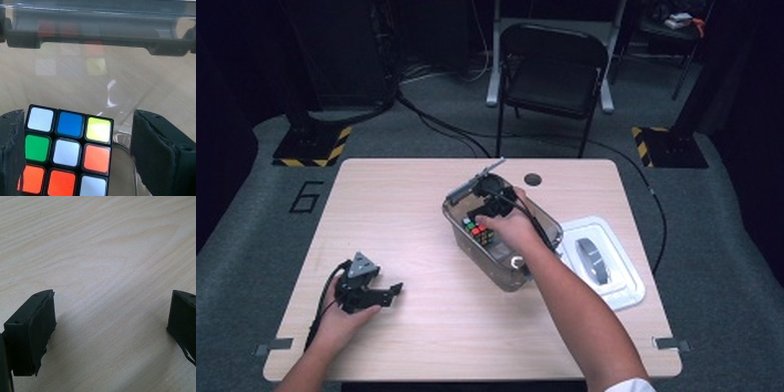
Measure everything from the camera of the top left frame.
Given 12 inches, is pixel (39, 121) nearer the camera than that?
Options: No | Yes

Yes

Could you estimate how far pixel (145, 1) is from the camera?
Options: 2.2 inches | 4.5 inches

4.5 inches

Tell me the distance from the viewpoint to pixel (62, 51).
Options: 5.0 inches | 8.9 inches

5.0 inches

How far is pixel (26, 71) from me, looking through this camera?
Options: 3.8 inches | 5.5 inches

5.5 inches

What distance separates pixel (107, 150) from the camera?
Options: 2.9 inches | 11.4 inches | 5.8 inches | 22.5 inches

5.8 inches

Depth reading at pixel (162, 49)?
Options: 5.0 inches | 3.0 inches | 14.2 inches | 8.5 inches

5.0 inches

